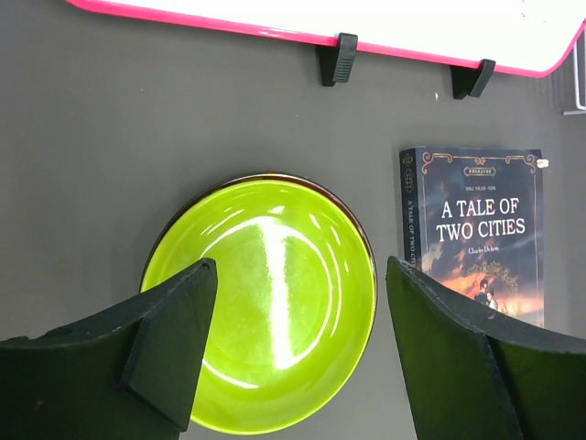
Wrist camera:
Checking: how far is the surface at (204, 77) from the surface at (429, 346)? About 8.0 in
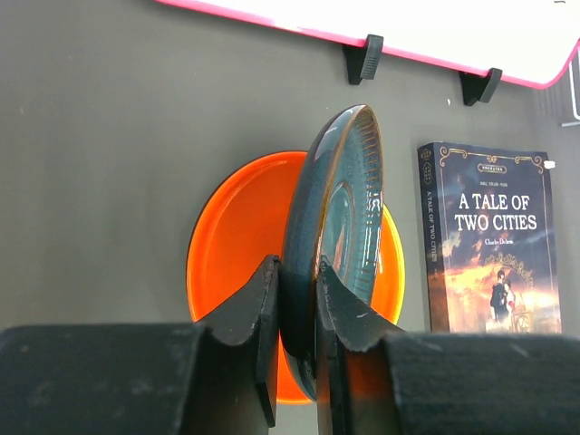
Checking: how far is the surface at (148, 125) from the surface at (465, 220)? About 10.3 in
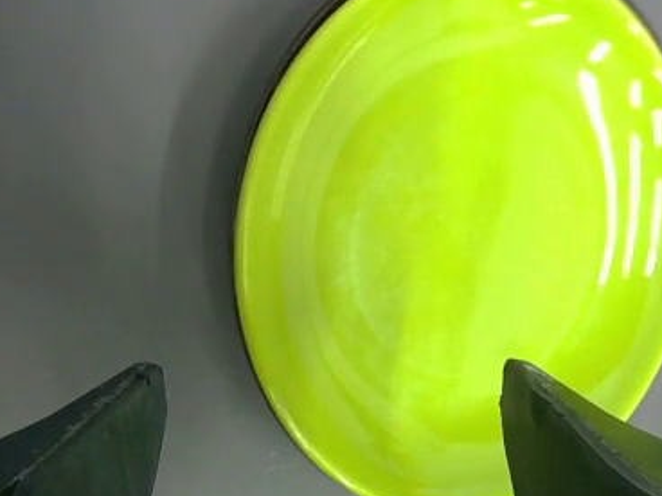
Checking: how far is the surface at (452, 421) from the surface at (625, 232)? About 3.2 in
